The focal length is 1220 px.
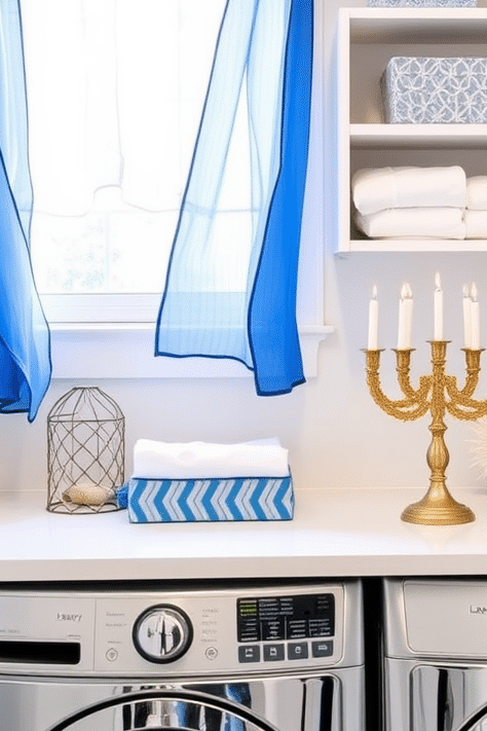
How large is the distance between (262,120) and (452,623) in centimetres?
108

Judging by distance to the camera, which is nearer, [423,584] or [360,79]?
[423,584]

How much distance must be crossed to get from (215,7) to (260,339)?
705mm

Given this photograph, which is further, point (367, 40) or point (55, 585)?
point (367, 40)

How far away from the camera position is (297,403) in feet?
8.79

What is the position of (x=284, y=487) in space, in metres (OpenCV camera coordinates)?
(0.08, 0.23, 2.32)

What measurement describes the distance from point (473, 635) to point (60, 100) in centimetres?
137

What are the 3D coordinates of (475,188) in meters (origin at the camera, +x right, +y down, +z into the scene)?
(0.45, -0.35, 2.37)

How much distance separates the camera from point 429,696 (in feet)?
6.60

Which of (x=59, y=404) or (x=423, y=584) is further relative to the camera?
(x=59, y=404)

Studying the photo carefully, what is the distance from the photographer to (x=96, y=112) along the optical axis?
257cm

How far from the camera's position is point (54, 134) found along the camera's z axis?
258cm

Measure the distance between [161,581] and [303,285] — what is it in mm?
818

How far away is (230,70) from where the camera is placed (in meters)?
2.47

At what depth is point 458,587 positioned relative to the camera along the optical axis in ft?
6.73

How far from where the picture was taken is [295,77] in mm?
2483

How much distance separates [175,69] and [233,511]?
93cm

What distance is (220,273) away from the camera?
2514 mm

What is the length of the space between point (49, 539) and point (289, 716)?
53cm

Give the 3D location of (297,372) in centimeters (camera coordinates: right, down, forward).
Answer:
(11, 1, 251)

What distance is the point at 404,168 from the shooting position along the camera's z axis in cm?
242
